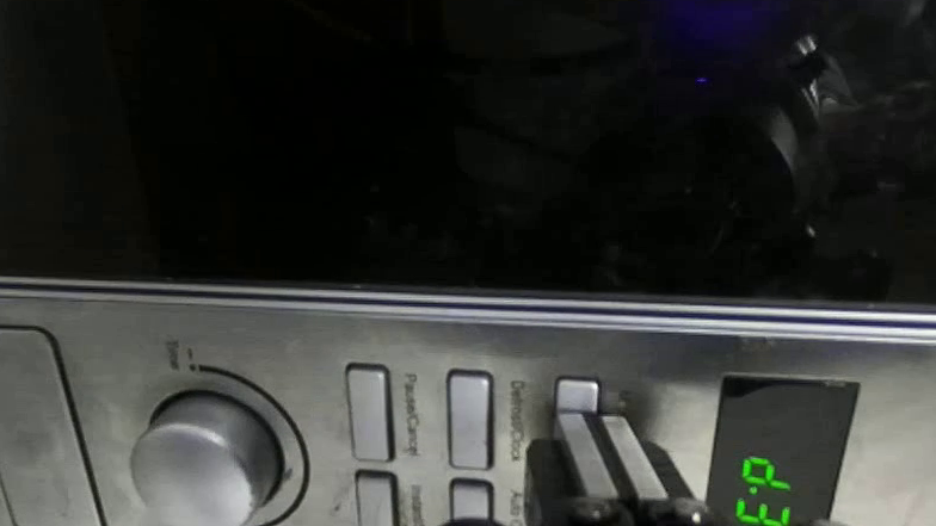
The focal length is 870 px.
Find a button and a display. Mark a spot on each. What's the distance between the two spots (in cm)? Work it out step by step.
Button: at (577, 396), depth ≈ 17.3 cm
Display: at (783, 428), depth ≈ 16.6 cm
Difference in the image plane ≈ 3.9 cm
Depth difference = 17.3 - 16.6 = 0.7 cm
Total distance = √(difference in the image plane² + depth difference²) = √(3.9² + 0.7²) = 4.0 cm
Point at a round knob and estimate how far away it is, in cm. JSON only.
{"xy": [205, 465], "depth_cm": 18.8}
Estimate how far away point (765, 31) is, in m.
0.138
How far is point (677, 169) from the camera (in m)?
0.150
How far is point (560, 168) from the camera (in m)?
0.154
